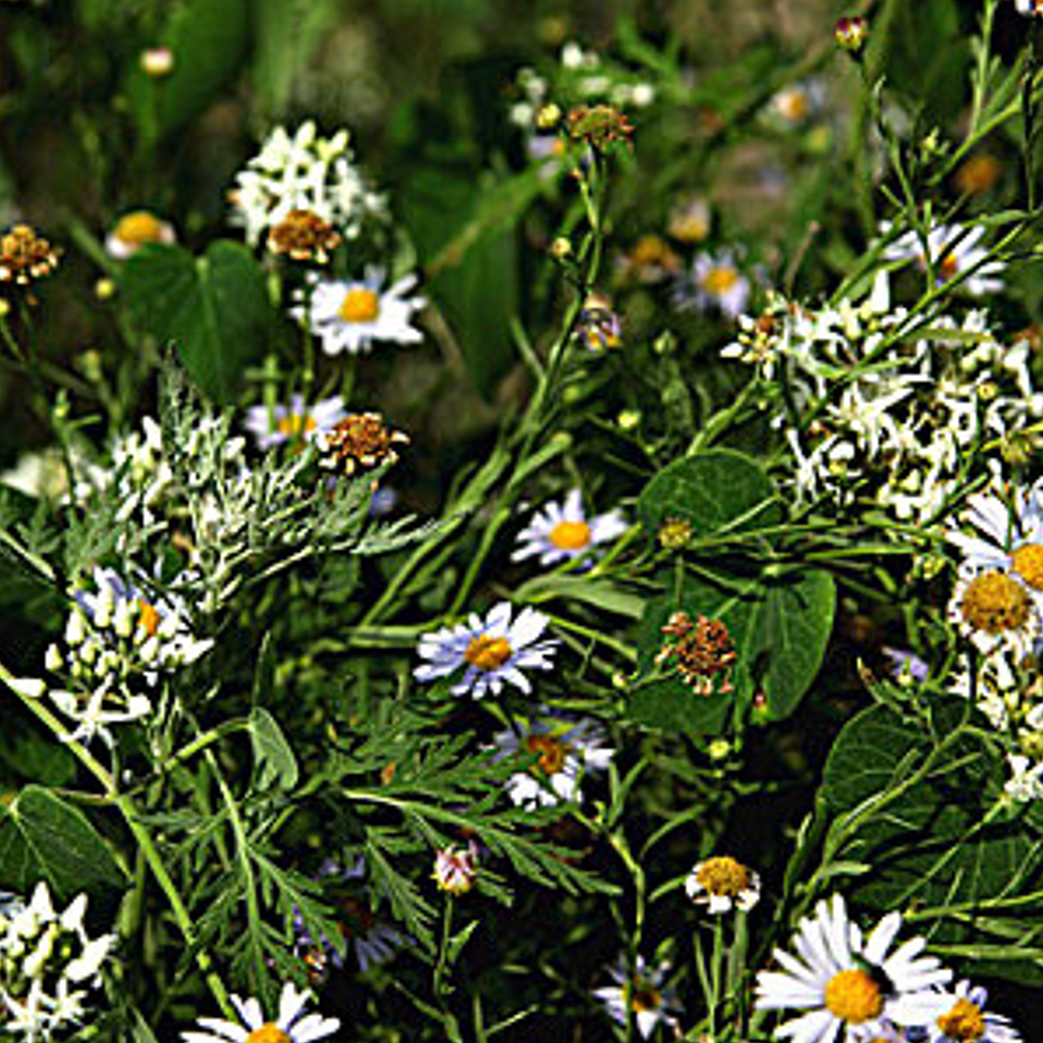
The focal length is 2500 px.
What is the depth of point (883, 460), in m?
0.50
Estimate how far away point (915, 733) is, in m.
0.48
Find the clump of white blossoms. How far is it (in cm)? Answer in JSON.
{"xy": [887, 400], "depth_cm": 49.5}
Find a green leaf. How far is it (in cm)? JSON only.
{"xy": [12, 845], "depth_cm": 46.0}
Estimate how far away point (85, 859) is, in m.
0.46
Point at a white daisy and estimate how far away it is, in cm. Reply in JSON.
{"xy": [848, 988], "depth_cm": 45.1}
